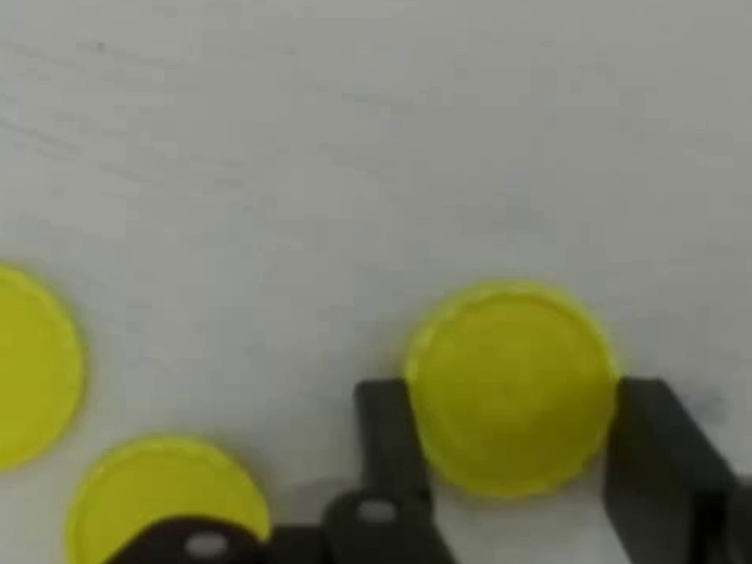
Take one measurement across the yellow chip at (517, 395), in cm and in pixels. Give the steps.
True size ≈ 3.3 cm
Opposite edges: (485, 282), (545, 493)
Apparent size = √((545 − 485)² + (493 − 282)²) = 219 px
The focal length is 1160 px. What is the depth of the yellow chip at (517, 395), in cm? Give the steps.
Depth = focal length × true size ÷ apparent size = 1160 × 3.3 ÷ 219 = 17.5 cm
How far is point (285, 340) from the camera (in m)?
0.17
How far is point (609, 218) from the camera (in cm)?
16.9
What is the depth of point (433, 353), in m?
0.17
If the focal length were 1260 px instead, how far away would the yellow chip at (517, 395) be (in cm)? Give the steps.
Depth = focal length × true size ÷ apparent size = 1260 × 3.3 ÷ 219 = 19.0 cm
